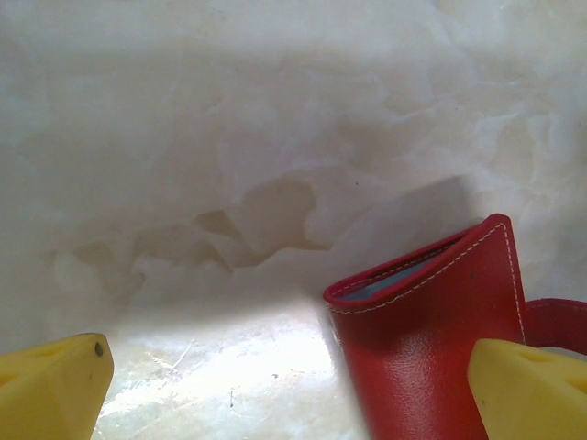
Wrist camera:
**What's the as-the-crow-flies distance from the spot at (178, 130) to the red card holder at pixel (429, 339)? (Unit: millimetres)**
102

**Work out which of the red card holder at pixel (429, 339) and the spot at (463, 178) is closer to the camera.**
red card holder at pixel (429, 339)

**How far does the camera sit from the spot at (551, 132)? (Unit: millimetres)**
149

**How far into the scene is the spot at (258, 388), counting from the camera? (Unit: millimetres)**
125

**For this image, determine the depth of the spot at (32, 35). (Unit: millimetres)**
96

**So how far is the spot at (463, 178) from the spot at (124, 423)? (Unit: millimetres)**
148

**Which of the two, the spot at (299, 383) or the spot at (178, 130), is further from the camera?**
spot at (299, 383)

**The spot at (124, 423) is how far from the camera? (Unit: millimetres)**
114

